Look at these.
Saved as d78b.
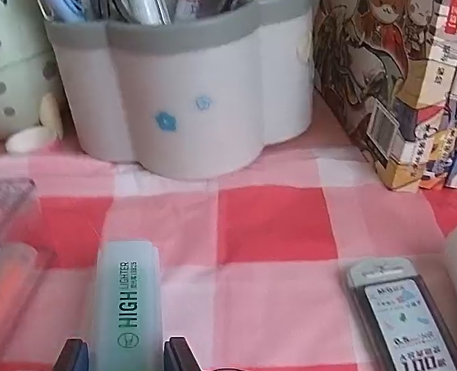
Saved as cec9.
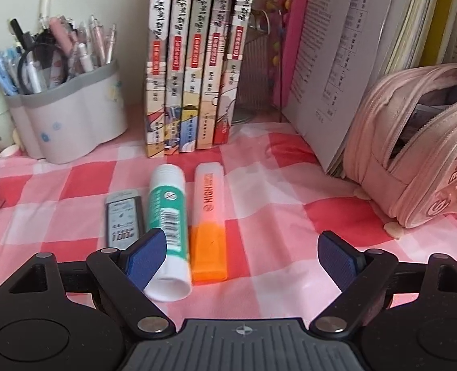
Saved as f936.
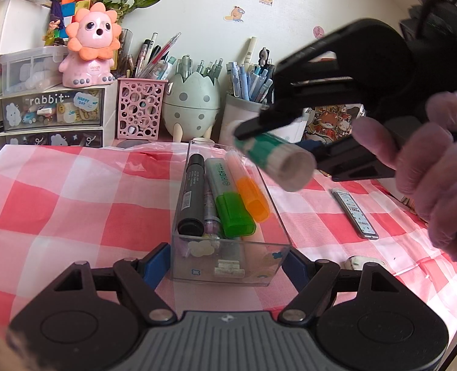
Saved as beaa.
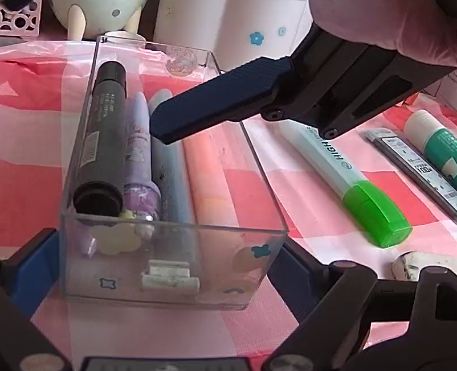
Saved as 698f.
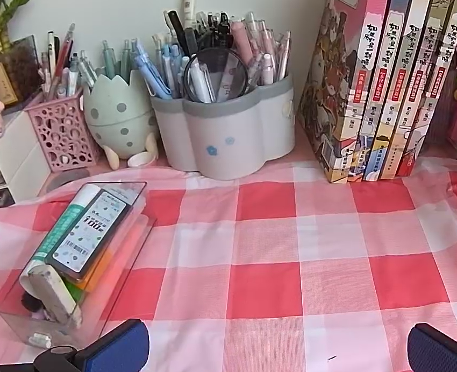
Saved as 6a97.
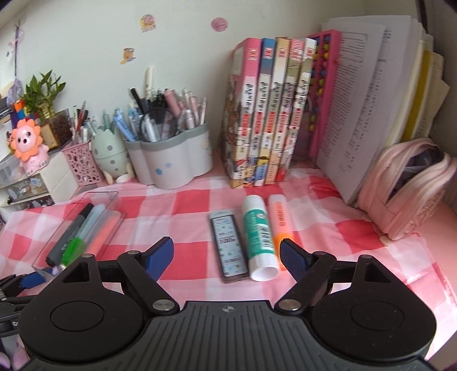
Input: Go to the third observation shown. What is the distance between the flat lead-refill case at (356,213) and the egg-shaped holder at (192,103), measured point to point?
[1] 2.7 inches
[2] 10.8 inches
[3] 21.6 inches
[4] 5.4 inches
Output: [2]
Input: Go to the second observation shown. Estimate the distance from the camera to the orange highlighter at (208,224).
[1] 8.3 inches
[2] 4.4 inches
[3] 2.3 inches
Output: [1]
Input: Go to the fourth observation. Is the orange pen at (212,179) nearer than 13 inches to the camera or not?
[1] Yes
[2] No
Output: [1]
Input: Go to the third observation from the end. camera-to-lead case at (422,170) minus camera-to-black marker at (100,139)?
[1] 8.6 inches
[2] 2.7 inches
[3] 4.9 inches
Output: [3]
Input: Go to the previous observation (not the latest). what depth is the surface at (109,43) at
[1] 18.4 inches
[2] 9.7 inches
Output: [1]
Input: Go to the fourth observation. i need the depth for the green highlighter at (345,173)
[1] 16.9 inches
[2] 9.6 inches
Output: [2]
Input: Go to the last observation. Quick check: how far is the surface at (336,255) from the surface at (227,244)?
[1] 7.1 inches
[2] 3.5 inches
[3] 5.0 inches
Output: [3]
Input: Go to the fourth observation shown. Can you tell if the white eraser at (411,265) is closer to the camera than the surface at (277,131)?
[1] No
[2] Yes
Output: [2]
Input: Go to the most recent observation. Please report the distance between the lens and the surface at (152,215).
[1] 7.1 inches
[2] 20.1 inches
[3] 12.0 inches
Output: [3]
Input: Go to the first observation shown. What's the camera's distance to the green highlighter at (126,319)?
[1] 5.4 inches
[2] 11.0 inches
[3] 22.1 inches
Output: [1]
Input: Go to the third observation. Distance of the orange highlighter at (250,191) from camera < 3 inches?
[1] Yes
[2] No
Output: [2]
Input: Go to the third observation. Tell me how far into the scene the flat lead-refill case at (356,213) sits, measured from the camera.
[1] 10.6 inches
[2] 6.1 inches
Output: [1]
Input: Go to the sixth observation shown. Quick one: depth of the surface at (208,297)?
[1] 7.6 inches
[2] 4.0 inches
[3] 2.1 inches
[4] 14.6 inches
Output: [1]
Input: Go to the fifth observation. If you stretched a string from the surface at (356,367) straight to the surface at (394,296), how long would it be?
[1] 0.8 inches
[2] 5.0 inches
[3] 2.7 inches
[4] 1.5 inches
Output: [3]
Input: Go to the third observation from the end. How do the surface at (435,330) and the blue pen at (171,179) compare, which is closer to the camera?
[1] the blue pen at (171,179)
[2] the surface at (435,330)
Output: [2]
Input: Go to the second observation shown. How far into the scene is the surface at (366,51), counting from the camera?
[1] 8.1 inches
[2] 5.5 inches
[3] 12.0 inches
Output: [1]
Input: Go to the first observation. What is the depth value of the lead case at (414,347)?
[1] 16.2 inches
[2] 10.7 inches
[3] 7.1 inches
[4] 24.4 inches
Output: [3]
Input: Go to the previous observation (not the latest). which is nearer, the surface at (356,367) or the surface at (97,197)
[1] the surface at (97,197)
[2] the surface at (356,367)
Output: [2]
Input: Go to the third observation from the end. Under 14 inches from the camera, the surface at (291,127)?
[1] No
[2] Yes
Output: [2]
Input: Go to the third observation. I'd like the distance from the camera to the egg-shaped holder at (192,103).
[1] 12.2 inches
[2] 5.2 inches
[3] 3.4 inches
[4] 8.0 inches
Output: [1]
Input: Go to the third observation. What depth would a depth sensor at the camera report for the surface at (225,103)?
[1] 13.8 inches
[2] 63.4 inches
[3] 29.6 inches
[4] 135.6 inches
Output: [1]
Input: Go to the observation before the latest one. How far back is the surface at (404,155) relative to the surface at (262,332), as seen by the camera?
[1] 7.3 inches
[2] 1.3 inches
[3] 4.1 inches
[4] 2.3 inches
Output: [3]
